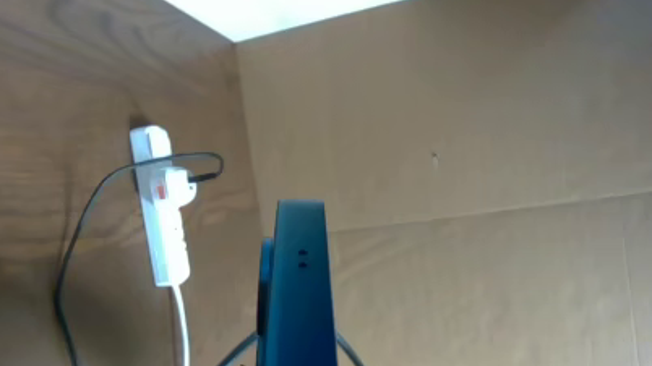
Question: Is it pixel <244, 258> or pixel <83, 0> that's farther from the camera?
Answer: pixel <244, 258>

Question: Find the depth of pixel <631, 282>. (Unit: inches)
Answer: 35.5 inches

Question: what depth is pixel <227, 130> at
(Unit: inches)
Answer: 38.8 inches

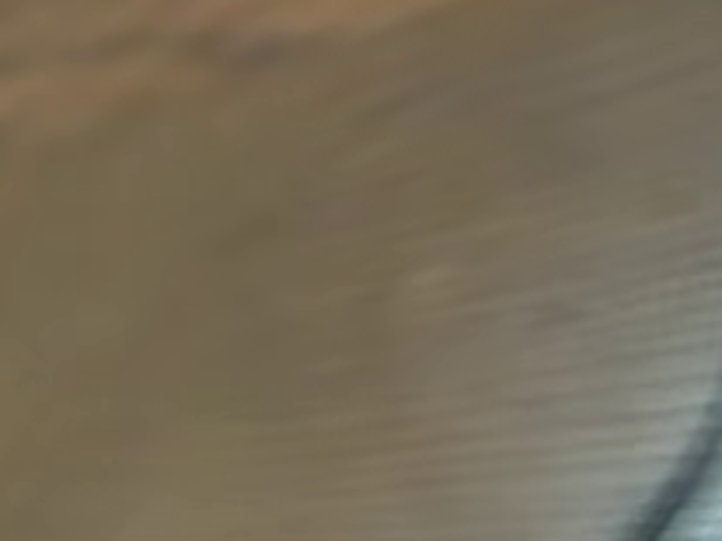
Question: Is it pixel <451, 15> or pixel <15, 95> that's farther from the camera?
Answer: pixel <15, 95>

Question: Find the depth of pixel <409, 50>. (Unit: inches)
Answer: 9.3 inches

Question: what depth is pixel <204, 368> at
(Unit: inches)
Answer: 10.9 inches

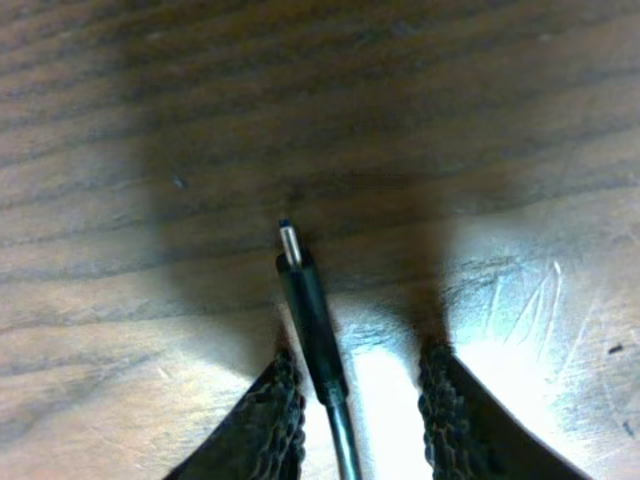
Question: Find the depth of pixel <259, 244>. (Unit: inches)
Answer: 3.2 inches

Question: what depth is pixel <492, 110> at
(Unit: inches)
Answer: 2.6 inches

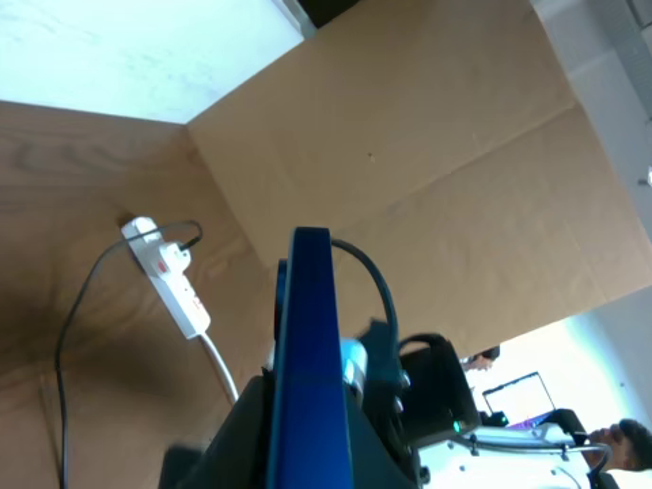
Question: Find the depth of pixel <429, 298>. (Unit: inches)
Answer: 41.2 inches

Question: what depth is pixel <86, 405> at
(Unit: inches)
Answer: 18.5 inches

